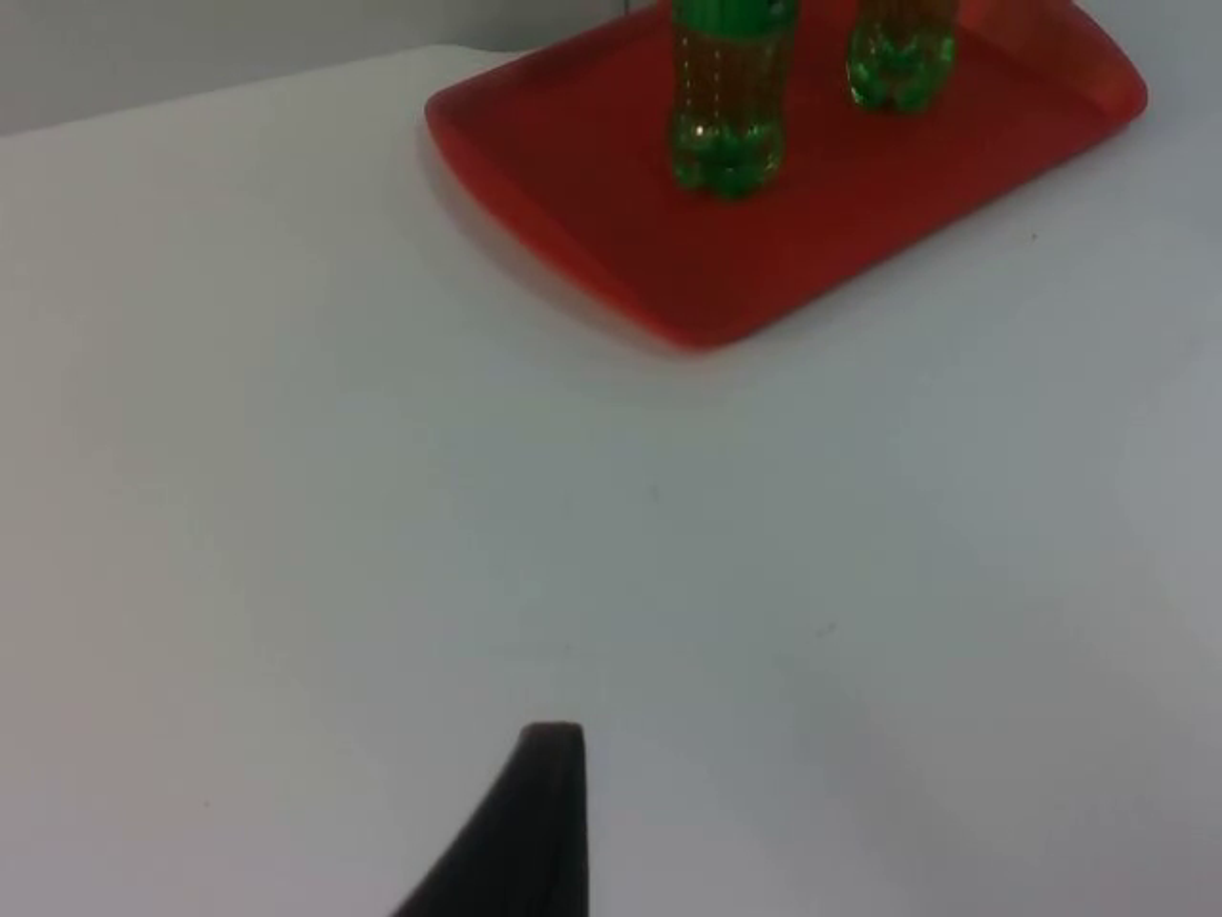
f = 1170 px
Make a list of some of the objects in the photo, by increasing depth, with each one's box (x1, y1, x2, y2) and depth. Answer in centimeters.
- green bottle: [668, 0, 798, 197], 56.9 cm
- green bottle: [848, 0, 959, 113], 66.0 cm
- red tray: [428, 0, 1146, 348], 66.6 cm

